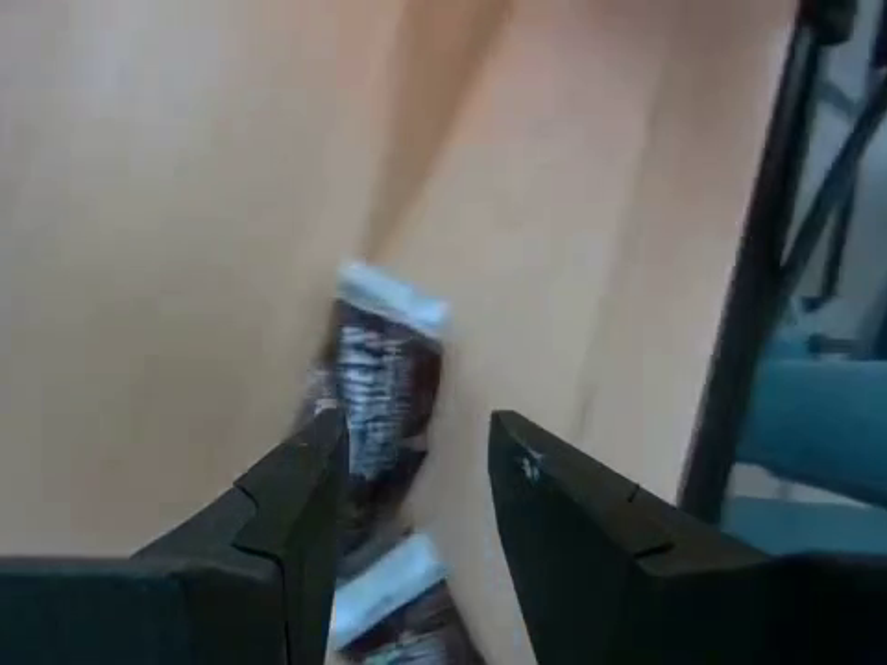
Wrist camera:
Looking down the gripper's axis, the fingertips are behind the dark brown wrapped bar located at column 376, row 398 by 2.1 centimeters.
